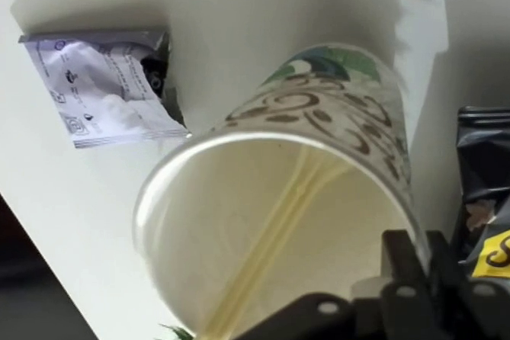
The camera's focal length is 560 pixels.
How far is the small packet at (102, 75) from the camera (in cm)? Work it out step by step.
Actual span ≈ 5.6 cm
Edge pixels: (97, 31), (110, 143)
Span in pixels = √((110 − 97)² + (143 − 31)²) = 113 px
Distance from the camera = focal length × actual span ÷ span in pixels = 560 × 5.6 ÷ 113 = 27.8 cm
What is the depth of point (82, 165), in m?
0.301
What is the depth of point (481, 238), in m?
0.248
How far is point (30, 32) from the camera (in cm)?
26.3
